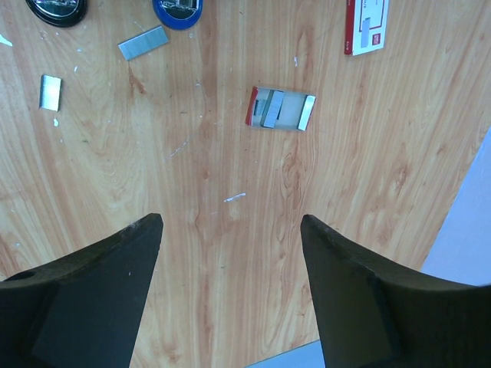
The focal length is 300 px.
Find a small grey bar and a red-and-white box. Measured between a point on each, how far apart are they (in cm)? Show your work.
Small grey bar: at (147, 41), depth ≈ 22.8 cm
Red-and-white box: at (365, 14), depth ≈ 27.7 cm
Offset across the image ≈ 19.4 cm
Depth offset = 27.7 - 22.8 = 4.9 cm
Total distance = √(offset across the image² + depth offset²) = √(19.4² + 4.9²) = 20.0 cm
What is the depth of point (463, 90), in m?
0.391
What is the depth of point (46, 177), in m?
0.256
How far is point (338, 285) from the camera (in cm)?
9.2
